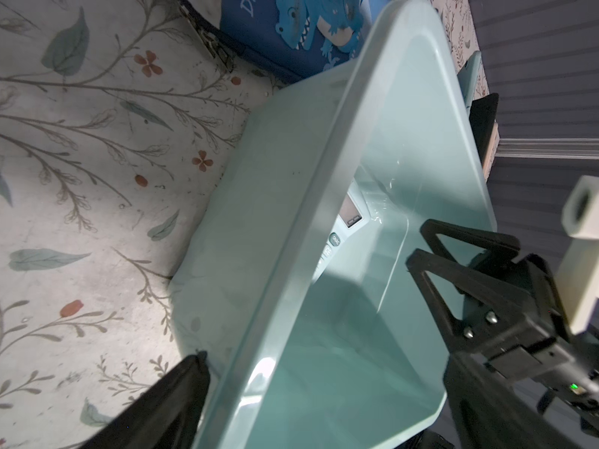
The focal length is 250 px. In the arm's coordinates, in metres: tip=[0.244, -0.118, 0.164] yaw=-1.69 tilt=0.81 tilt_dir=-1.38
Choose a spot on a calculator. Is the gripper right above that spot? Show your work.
Calculator: pixel (352, 219)
Going straight down, the gripper lands at: (192, 262)
Gap right in the picture ≈ 0.156 m
Gap up in the picture ≈ 0.011 m
Picture right, in the arm's axes = (cos(yaw), sin(yaw)) = (cos(-1.69), sin(-1.69)) = (-0.119, -0.993)
Picture up, in the arm's axes = (-sin(yaw), cos(yaw)) = (0.993, -0.119)
Move = gap right × picture right + gap up × picture up = 0.156 × (-0.119, -0.993) + 0.011 × (0.993, -0.119) = (-0.008, -0.156) m
Goal = tip + move = (0.244, -0.118) + (-0.008, -0.156) = (0.236, -0.274) m
Length of the move = √((-0.008)² + (-0.156)²) = 0.156 m
Lined up (within 0.02 m)? 0.156 ≥ 0.02, so no
